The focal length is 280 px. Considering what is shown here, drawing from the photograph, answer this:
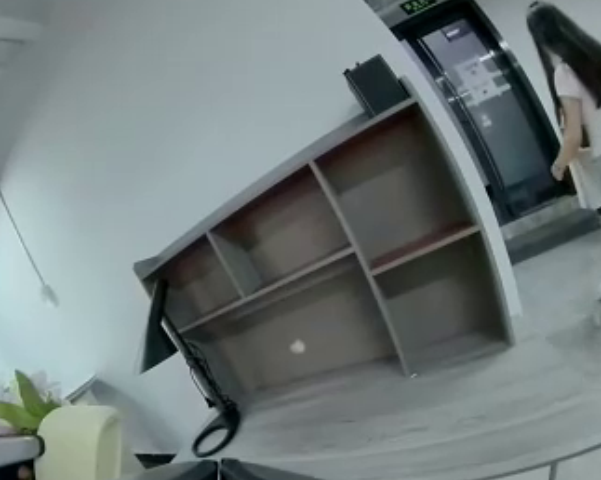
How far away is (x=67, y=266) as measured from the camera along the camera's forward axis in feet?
3.769

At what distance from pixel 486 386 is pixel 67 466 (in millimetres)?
709

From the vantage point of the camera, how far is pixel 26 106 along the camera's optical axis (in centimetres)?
107.9

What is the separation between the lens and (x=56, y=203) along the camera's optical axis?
3.611 feet

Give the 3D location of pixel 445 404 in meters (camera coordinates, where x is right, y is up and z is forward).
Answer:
(0.312, -0.305, 0.497)

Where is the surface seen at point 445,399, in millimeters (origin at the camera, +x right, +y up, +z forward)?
(317, -301, 512)

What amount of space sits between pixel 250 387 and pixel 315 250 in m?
0.563

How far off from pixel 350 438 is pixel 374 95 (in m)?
0.719

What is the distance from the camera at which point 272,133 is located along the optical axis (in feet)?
2.631

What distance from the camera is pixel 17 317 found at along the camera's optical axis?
1.460 m

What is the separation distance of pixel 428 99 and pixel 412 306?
51.9 centimetres

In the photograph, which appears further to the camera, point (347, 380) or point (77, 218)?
point (77, 218)

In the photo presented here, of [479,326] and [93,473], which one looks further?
[479,326]

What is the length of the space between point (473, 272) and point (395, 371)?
12.73 inches

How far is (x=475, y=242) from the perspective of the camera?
65.4cm

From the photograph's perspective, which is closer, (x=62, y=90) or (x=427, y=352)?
(x=427, y=352)

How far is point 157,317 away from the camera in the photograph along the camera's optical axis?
70.5cm

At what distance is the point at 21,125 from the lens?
43.69 inches

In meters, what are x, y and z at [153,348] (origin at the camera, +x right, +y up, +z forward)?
(-0.390, -0.280, 0.641)

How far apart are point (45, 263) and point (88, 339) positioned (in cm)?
53.1

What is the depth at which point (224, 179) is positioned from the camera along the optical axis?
2.807 feet

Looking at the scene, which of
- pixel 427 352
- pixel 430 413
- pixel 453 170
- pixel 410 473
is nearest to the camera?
pixel 410 473

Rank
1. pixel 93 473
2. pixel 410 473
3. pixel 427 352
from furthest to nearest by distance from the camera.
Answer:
pixel 427 352 > pixel 410 473 > pixel 93 473
